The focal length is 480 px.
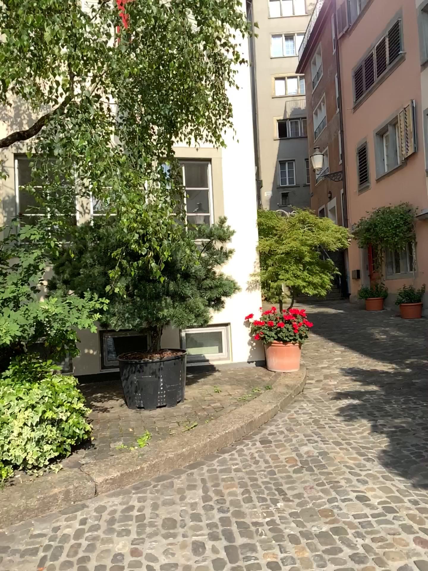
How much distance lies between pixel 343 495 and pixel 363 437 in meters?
1.15

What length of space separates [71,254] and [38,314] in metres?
0.91

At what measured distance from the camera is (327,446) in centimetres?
383

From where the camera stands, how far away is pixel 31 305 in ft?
12.1

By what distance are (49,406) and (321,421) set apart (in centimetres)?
245

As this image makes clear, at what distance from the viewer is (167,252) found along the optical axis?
3.83m

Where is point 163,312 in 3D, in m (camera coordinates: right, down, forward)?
(-0.50, 0.27, 4.55)

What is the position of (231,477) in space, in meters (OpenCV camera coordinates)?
(0.12, 1.36, 3.34)

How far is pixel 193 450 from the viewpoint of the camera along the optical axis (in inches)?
148

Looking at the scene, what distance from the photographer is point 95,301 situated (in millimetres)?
4180

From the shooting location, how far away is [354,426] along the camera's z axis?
4.31 meters

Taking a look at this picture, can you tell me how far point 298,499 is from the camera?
2951 millimetres

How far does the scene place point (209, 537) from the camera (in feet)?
8.45

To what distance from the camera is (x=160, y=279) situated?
4531 millimetres

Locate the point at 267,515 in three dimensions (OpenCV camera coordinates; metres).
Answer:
(0.31, 1.35, 2.78)
